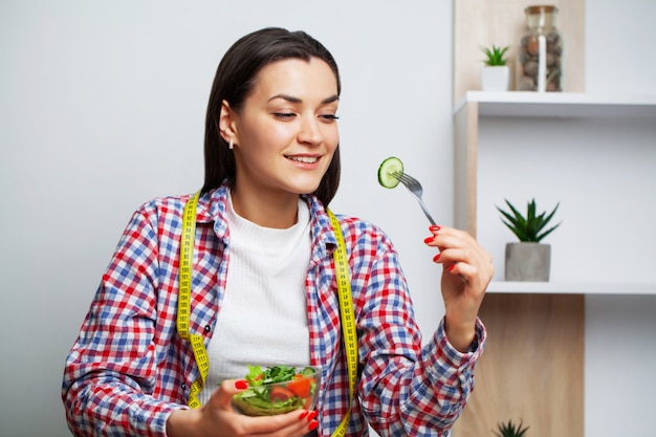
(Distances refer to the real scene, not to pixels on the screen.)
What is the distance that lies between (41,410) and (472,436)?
50.3 inches

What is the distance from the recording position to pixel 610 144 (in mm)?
2572

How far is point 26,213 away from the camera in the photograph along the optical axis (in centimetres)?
244

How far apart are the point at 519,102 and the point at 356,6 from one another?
0.58 m

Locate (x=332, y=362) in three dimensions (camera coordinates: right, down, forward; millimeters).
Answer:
(9, 289, 1675)

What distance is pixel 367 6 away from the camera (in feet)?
8.21

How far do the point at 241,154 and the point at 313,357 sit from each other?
0.44 meters

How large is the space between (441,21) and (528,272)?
80cm

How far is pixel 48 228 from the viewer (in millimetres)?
2439

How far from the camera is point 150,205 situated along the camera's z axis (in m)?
1.70

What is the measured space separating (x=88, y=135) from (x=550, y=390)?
158cm

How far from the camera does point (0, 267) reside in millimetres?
2428

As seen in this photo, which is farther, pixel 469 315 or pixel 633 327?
pixel 633 327

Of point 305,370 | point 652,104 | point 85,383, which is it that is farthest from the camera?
point 652,104

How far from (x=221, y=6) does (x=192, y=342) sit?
48.4 inches

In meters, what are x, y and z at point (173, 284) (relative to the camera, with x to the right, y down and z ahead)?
(-0.31, 0.13, 1.65)

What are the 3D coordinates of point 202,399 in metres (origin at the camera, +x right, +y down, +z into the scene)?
(-0.25, 0.36, 1.64)

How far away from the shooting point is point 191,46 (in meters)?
2.46

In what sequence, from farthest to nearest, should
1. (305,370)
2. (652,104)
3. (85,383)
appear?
(652,104)
(85,383)
(305,370)

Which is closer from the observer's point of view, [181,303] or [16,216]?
[181,303]

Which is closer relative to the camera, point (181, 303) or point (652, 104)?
point (181, 303)

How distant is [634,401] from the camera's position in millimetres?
2582

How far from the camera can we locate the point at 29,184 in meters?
2.44
